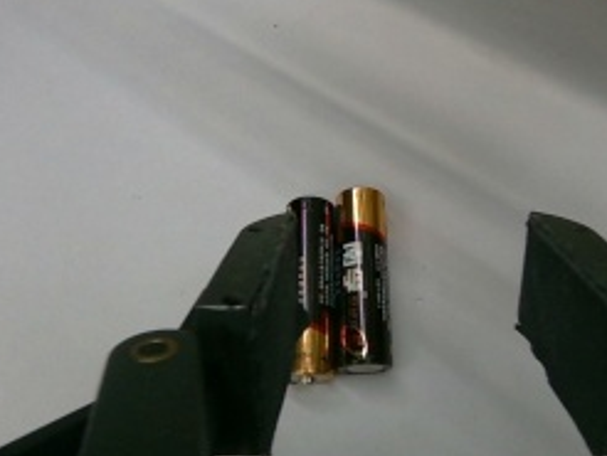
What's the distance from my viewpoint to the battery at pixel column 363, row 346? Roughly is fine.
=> 13 centimetres
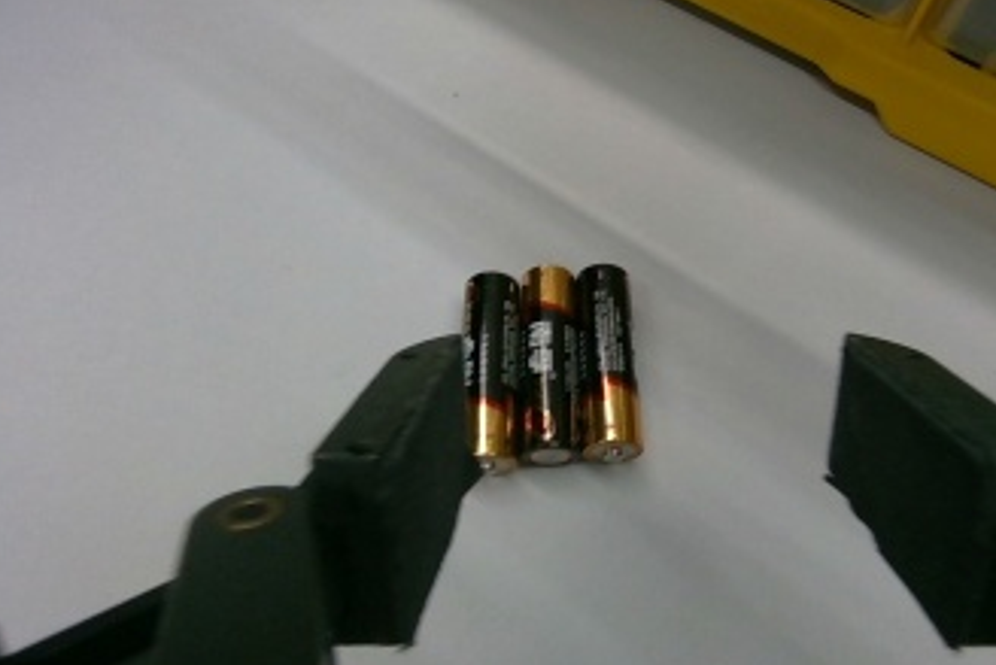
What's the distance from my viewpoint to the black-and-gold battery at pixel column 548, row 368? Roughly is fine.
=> 16 centimetres
